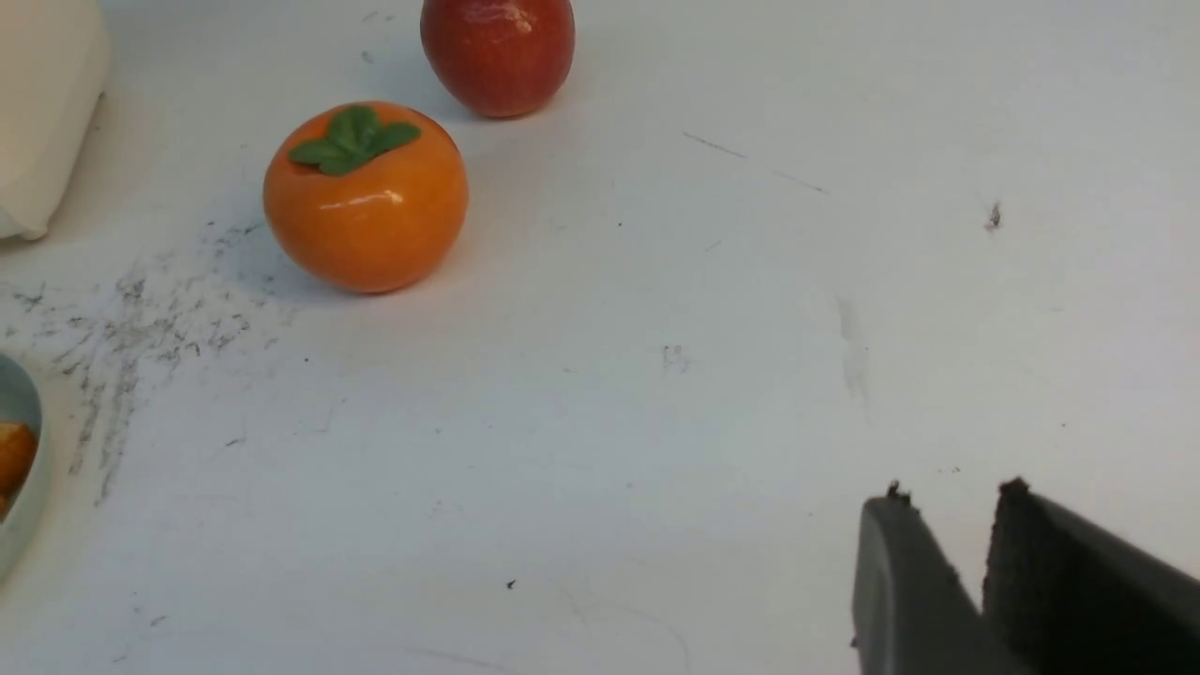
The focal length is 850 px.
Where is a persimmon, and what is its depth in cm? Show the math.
Position in the image: (364, 184)
Endpoints: (278, 150), (455, 238)
Size in the image = √((455 - 278)² + (238 - 150)²) = 198 px
Physical size ≈ 8.0 cm
Depth = focal length · physical size / size in the image = 850 · 8.0 / 198 = 34.3 cm
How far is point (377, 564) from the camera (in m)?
0.268
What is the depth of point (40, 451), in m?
0.300
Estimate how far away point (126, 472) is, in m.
0.308
